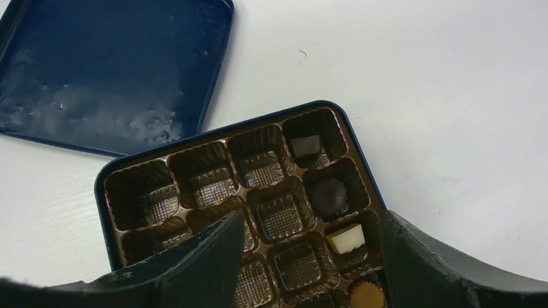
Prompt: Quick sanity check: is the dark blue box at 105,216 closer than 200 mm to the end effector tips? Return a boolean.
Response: True

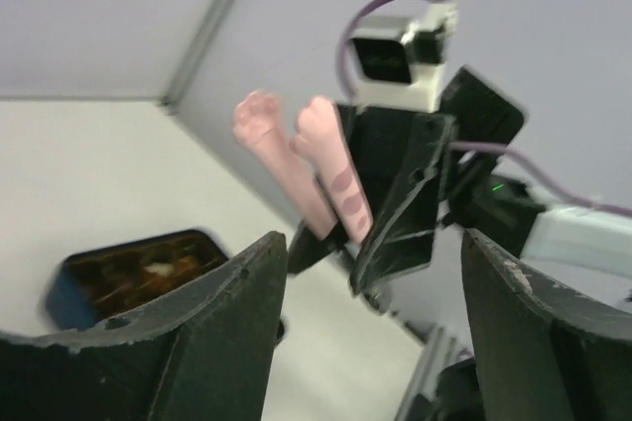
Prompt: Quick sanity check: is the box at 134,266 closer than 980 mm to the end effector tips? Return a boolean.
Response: True

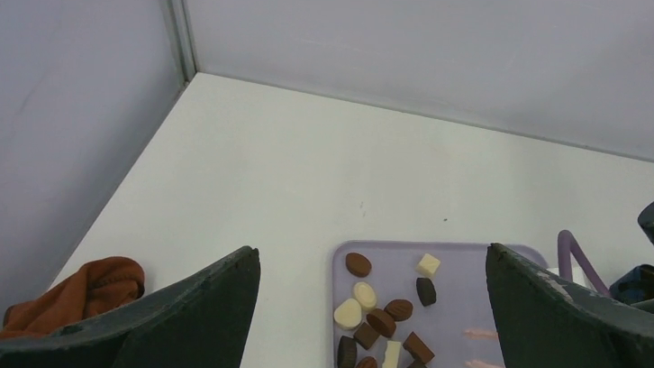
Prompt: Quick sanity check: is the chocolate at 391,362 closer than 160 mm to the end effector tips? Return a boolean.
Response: False

